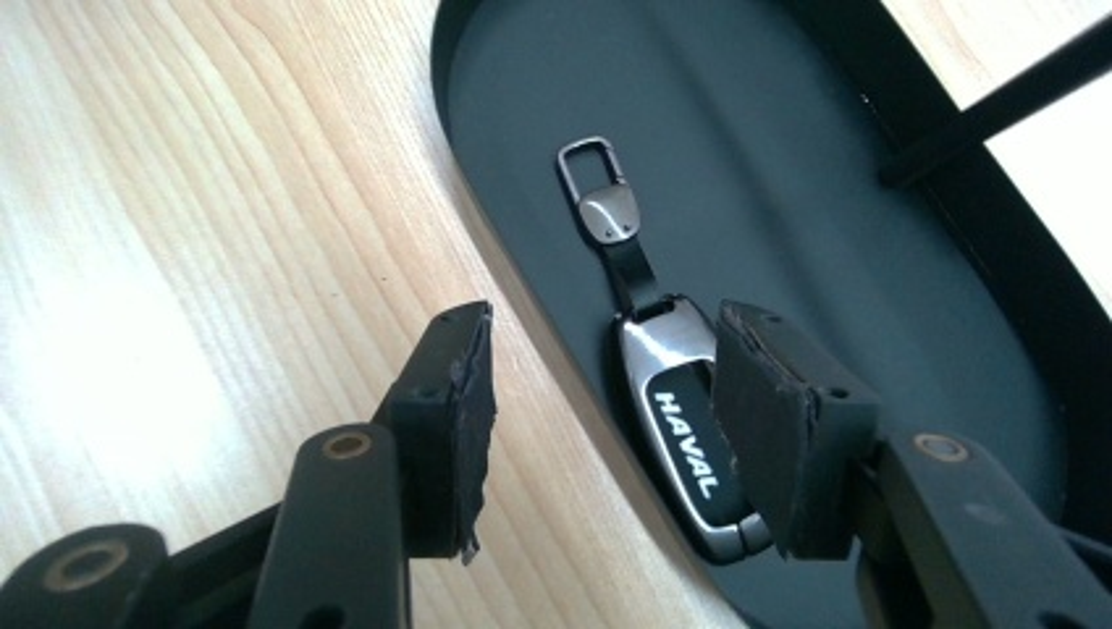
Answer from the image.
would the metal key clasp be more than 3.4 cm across no
